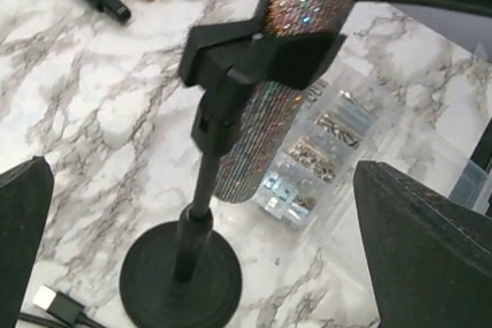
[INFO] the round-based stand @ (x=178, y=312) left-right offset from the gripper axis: left by 36 millimetres
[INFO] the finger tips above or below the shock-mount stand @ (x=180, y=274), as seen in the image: above
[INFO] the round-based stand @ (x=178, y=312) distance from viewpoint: 451 millimetres
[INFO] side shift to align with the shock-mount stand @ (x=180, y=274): left by 34 millimetres
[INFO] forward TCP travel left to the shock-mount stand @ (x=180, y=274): 99 millimetres
